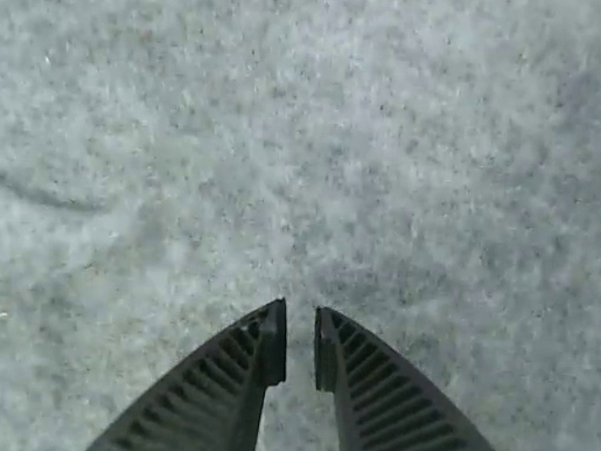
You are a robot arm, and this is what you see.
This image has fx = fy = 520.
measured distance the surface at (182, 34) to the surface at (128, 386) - 4.0 in
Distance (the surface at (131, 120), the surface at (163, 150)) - 0.5 in
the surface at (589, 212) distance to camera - 5.8 in
